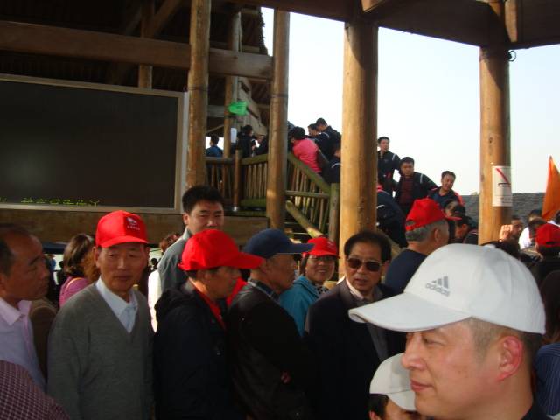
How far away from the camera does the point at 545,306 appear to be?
7.91 ft

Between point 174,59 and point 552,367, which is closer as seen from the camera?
point 552,367

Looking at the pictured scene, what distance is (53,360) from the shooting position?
213cm

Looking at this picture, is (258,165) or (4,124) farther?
(258,165)

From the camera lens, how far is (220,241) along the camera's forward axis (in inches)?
99.9

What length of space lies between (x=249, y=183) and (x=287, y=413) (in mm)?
7772

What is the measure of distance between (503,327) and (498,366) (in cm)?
8

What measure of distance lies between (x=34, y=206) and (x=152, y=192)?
1529mm

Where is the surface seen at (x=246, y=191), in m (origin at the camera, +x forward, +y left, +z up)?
(10.06, 0.62, 0.35)

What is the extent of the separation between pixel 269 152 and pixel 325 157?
1086mm

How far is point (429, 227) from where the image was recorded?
11.6 ft

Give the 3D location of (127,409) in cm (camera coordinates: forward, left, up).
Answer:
(225, 63, -82)

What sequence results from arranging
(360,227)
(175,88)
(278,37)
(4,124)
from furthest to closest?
(175,88) > (278,37) > (4,124) > (360,227)

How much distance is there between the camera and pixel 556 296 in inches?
95.4

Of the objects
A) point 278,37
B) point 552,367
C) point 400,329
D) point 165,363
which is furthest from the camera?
point 278,37

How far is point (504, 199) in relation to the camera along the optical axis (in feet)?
15.9

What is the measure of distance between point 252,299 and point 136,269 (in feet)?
1.83

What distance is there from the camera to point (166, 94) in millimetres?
7688

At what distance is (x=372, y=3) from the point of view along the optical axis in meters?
4.46

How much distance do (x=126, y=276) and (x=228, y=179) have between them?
7.94 meters

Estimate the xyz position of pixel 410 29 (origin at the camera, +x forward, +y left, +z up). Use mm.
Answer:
(4715, -1128, 1558)

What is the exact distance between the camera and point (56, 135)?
7.43 m

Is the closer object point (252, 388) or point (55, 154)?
point (252, 388)
